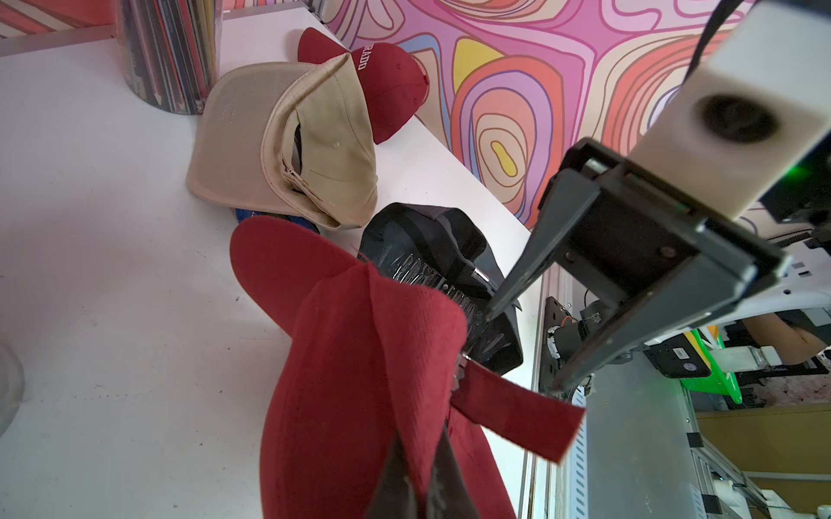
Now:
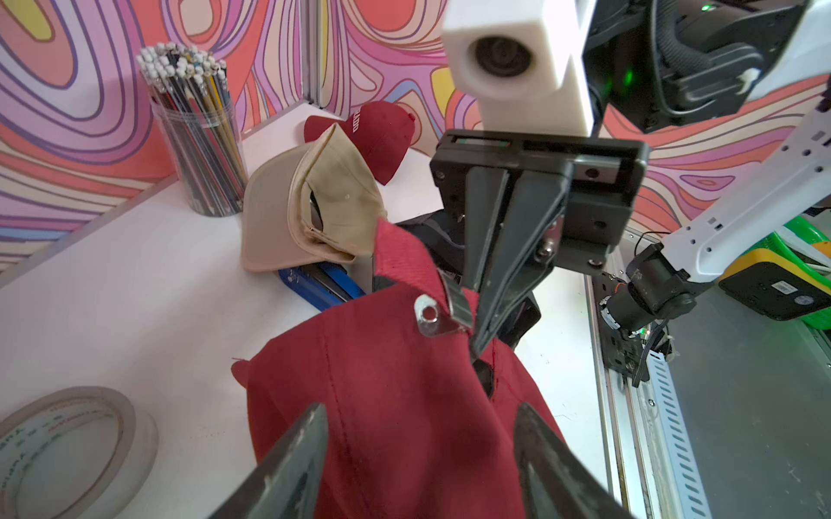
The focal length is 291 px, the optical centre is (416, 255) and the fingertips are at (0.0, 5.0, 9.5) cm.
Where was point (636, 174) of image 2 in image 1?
[763, 280]
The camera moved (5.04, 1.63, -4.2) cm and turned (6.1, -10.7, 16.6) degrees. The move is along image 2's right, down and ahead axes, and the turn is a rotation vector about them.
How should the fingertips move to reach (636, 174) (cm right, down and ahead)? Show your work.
In image 1: (763, 280)
Lens distortion: small
Corrected for the turn = (763, 280) rotated by (-6.1, 10.7, -16.6) degrees = (926, 183)
Parallax in x = 926 - 636 = 290 px
Pixels from centre = 926 - 416 = 510 px
Depth = (focal length · move right - pixels from centre · move ahead) / parallax = (291 · 5.04 - 510 · (-4.2)) / 290 = (1466.64 - (-2142)) / 290 = 3608.64 / 290 = 12.4 cm
Right of the camera ≈ 9.3 cm
Down from the camera ≈ -3.2 cm
Offset = (right, down, depth) - fingertips = (9.3, -3.2, 12.4) - (0.0, 5.0, 9.5) = (9.3, -8.2, 2.9) cm
Between the fingers? no
